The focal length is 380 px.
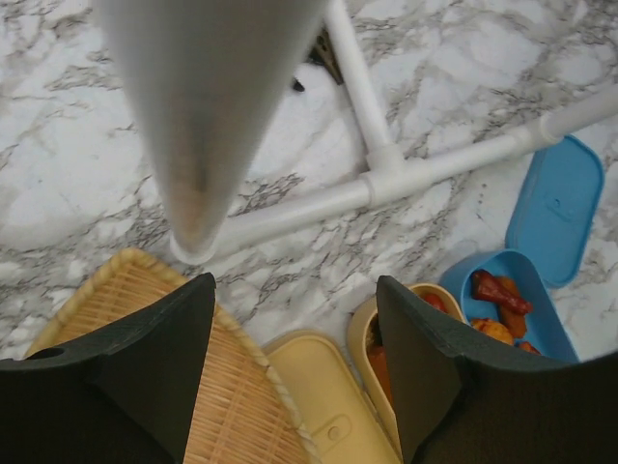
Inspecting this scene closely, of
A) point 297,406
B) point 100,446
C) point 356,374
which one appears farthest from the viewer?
point 356,374

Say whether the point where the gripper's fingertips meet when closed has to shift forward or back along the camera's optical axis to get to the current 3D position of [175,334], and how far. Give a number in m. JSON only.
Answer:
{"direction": "back", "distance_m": 0.044}

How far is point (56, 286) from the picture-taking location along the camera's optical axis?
28.6 cm

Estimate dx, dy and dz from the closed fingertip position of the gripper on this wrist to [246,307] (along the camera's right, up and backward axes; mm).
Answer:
(-50, -43, -178)

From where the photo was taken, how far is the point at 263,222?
0.312 m

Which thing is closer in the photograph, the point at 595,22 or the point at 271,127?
the point at 271,127

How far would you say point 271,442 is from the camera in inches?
11.28

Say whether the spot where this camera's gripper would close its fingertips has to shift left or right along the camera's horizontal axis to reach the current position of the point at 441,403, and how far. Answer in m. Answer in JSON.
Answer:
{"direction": "right", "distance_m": 0.033}

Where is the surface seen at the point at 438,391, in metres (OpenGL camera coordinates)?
(0.026, -0.032, -0.078)

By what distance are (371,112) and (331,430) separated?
289 millimetres

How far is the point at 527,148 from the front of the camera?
1.322 ft

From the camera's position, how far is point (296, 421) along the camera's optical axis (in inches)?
10.89

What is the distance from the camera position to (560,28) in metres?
0.483

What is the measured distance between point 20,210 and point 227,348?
0.621ft

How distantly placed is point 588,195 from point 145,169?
1.628 ft

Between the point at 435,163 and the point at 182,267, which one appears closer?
the point at 182,267

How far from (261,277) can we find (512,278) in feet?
0.871

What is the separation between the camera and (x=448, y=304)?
0.345 metres

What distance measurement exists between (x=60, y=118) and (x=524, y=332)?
47.5 centimetres

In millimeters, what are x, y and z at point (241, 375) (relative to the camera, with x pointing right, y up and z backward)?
(-55, -109, -296)

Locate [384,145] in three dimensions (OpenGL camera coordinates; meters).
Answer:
(0.068, 0.085, -0.352)

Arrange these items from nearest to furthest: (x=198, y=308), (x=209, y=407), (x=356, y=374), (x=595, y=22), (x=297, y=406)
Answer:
(x=198, y=308)
(x=209, y=407)
(x=297, y=406)
(x=356, y=374)
(x=595, y=22)

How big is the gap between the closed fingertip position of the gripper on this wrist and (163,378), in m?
0.063

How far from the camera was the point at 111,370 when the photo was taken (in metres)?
0.072

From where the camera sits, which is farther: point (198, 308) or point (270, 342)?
point (270, 342)

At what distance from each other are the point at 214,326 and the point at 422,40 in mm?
369

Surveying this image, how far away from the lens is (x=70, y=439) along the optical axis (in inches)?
2.48
